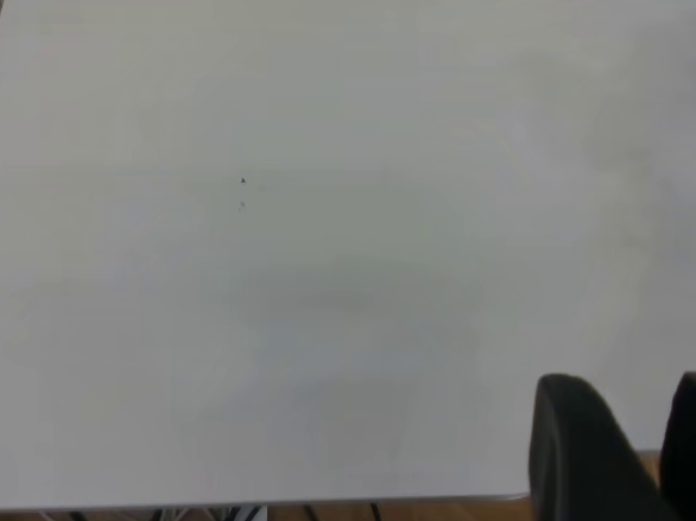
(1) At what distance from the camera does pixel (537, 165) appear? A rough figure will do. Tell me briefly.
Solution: Measured from the camera, pixel (537, 165) is 0.56 m away.
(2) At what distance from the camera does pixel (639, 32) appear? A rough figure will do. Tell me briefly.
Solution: Measured from the camera, pixel (639, 32) is 0.61 m away.
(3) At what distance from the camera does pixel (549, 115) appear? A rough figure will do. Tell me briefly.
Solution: Measured from the camera, pixel (549, 115) is 0.58 m away.
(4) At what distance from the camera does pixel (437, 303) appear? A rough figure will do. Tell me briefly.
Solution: Measured from the camera, pixel (437, 303) is 0.51 m away.
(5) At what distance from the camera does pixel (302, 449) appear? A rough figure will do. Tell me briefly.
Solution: Measured from the camera, pixel (302, 449) is 0.47 m away.
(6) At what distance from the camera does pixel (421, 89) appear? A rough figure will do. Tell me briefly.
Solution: Measured from the camera, pixel (421, 89) is 0.59 m away.
